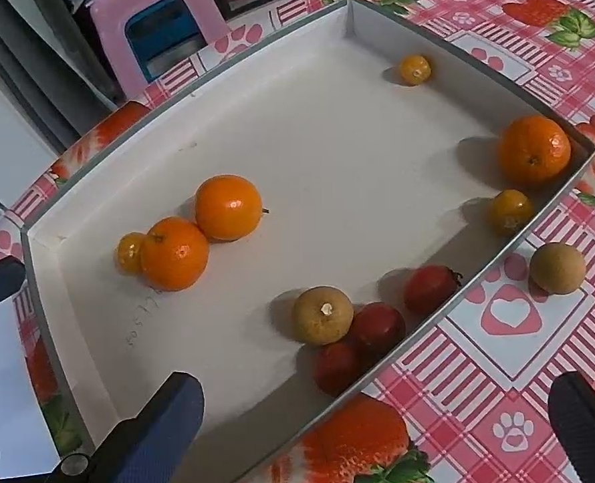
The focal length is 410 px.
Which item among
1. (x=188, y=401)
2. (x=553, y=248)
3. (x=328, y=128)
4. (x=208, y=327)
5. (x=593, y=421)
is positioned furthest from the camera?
(x=328, y=128)

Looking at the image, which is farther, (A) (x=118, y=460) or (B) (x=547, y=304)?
(B) (x=547, y=304)

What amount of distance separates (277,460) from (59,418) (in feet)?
0.469

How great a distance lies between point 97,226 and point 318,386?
0.625 feet

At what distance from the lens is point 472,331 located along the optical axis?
0.178 m

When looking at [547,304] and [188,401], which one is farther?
[547,304]

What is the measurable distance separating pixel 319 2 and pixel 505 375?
297 mm

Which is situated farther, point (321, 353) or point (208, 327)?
point (208, 327)

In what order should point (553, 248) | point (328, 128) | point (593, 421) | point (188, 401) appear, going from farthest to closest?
point (328, 128) > point (553, 248) > point (188, 401) > point (593, 421)

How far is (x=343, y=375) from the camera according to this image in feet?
0.545

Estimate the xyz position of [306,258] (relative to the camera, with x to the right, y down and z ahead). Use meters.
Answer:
(0.005, 0.009, 0.214)

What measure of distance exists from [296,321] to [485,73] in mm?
179

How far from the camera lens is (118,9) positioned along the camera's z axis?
839 millimetres

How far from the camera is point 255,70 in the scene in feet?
0.909

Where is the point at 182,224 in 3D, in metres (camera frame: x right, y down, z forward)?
(-0.060, -0.009, 0.206)

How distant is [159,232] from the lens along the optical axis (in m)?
0.204

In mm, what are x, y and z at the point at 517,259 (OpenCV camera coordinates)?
(112, 9, 189)

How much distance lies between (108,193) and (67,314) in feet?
0.290

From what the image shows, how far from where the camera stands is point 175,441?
93 millimetres

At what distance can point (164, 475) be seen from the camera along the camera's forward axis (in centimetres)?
8.5

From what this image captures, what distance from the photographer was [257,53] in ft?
0.880

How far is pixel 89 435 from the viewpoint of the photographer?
165 millimetres

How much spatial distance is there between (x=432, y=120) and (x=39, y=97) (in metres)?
1.074
